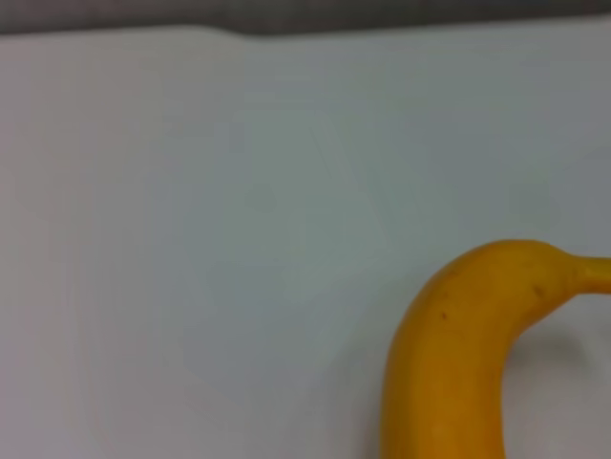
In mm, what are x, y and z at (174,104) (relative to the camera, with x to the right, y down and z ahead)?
(-63, -64, 295)

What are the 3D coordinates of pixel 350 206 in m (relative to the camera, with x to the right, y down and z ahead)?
(0.023, -0.012, 0.264)

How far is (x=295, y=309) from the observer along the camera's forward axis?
0.741ft

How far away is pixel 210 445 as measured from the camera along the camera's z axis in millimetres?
189

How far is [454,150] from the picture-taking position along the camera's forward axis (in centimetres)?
29.6

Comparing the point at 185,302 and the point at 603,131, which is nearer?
the point at 185,302

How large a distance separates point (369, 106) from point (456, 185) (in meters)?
0.066

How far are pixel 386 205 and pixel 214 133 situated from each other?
0.298ft

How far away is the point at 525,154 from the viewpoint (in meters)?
0.299

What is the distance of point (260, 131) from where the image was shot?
0.290 metres

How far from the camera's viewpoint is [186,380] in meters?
0.203

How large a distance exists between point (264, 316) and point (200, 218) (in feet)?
0.182

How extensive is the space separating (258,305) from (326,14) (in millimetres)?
200

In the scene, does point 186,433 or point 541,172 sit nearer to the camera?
point 186,433

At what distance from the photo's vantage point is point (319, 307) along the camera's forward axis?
228 millimetres

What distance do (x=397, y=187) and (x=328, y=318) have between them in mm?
82

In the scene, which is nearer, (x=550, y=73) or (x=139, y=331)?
(x=139, y=331)

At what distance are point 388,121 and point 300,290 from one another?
0.387 feet

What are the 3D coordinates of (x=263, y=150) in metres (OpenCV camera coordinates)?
(-0.018, -0.040, 0.282)

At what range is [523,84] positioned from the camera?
34.0cm

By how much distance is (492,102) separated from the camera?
0.326m
